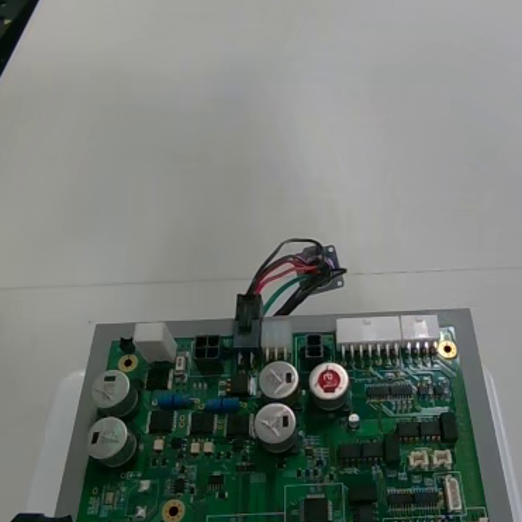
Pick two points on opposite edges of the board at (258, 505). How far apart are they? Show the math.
True span ≈ 17.3 cm
Endpoints: (79, 513), (483, 497)
Span in pixels = sqrt((483 - 79)^2 + (513 - 497)^2) = 404 px
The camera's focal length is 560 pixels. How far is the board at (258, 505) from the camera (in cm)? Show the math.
Depth = focal length * true span / span in pixels = 560 * 17.3 / 404 = 24.0 cm
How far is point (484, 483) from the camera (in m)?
0.238
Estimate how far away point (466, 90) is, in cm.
61.7
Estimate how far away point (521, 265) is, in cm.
46.7
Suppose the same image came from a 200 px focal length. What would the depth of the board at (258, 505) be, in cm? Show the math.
Depth = focal length * true span / span in pixels = 200 * 17.3 / 404 = 8.6 cm
